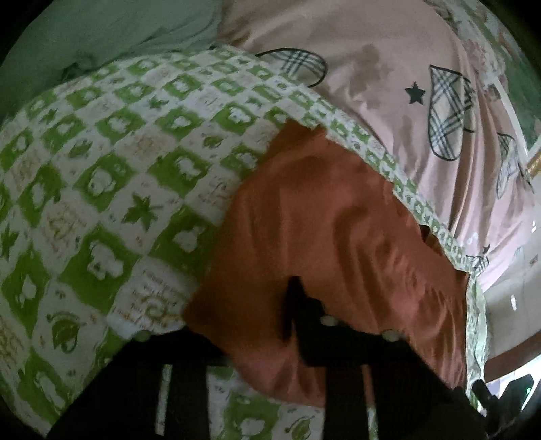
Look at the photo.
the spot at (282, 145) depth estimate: 204 mm
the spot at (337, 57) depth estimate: 255 mm
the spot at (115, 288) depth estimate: 90 mm
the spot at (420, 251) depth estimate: 253 mm
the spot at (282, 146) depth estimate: 204 mm
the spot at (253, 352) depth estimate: 96 mm
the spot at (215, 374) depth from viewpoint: 95 mm
